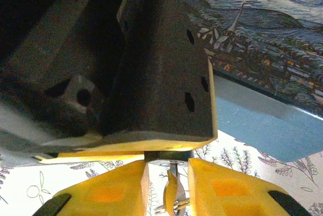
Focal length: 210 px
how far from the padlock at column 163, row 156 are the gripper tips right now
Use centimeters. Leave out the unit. 1.5
